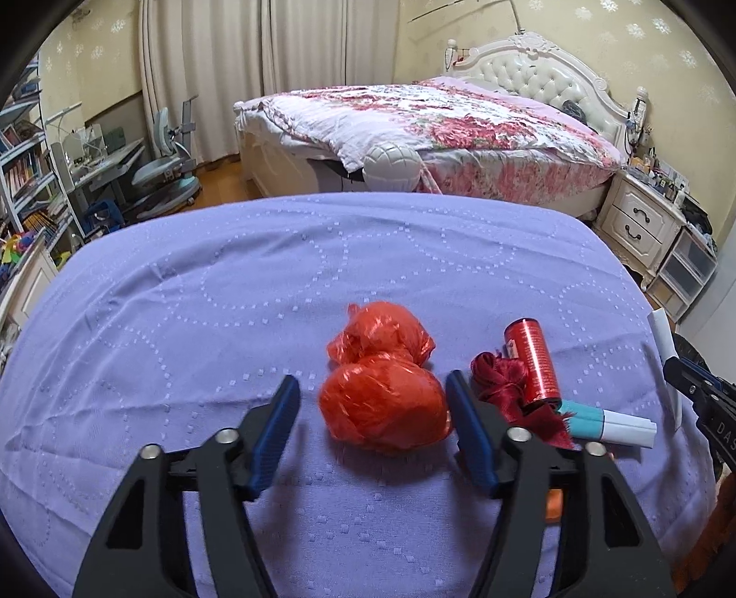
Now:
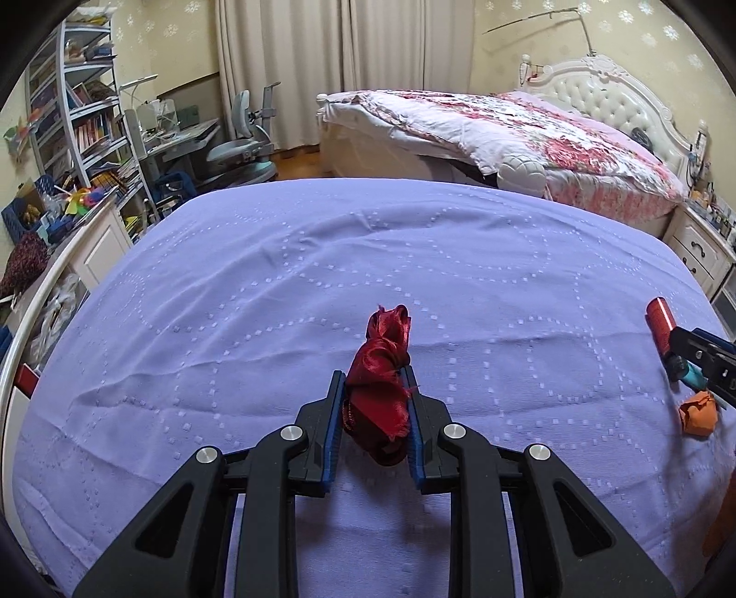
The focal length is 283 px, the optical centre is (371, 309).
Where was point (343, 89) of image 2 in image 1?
[263, 93]
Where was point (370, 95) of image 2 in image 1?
[273, 100]
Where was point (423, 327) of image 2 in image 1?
[157, 386]
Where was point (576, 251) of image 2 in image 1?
[391, 257]
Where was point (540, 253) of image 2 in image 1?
[326, 272]
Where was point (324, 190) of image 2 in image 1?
[151, 235]
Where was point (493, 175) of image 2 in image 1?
[359, 171]
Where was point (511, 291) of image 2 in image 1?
[255, 336]
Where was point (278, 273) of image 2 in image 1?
[92, 335]
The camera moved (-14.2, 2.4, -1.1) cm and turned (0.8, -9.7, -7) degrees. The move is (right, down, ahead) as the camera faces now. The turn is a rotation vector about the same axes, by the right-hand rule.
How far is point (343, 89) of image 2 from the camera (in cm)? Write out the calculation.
Match in image 1: (263, 93)
Lens distortion: too large to triangulate
Depth ≈ 199.0 cm
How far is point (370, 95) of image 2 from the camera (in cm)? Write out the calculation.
Match in image 1: (273, 100)
Lens distortion: too large to triangulate
Depth ≈ 96.6 cm
